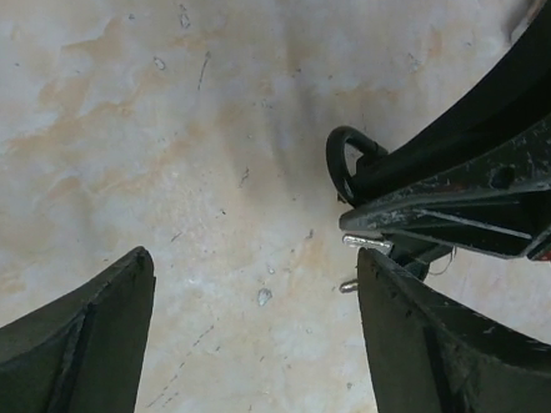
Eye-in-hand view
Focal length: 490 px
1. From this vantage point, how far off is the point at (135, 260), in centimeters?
13.1 cm
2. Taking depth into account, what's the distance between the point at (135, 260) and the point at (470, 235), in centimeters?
15.0 cm
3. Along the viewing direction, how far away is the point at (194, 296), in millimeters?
239 mm
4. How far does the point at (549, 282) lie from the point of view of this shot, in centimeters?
42.3 cm
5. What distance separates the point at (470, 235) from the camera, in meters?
0.217 m
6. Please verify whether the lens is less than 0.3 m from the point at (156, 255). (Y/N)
Y
